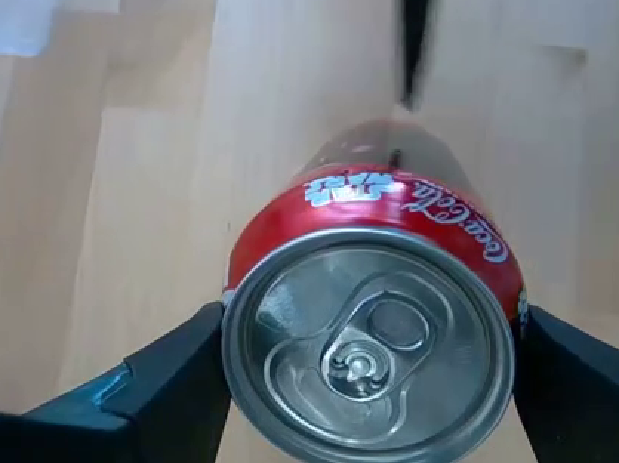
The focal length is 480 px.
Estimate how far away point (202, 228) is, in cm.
22.7
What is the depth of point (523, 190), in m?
0.23
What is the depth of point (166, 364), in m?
0.07
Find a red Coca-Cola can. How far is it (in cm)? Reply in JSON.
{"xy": [375, 293], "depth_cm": 9.1}
